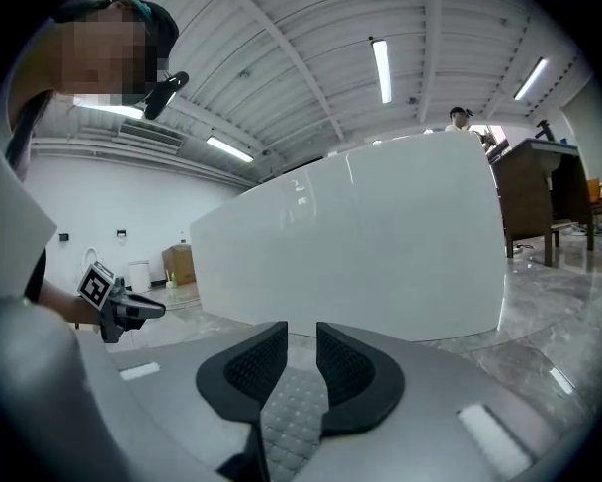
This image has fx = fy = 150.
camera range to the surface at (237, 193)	422 cm.
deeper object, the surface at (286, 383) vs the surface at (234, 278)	The surface at (234, 278).
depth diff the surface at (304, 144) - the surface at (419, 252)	305 cm.
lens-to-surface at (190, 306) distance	88 cm.
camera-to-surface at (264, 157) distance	354 cm.
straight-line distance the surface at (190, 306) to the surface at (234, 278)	66 cm.
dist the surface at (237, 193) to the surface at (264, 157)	137 cm.
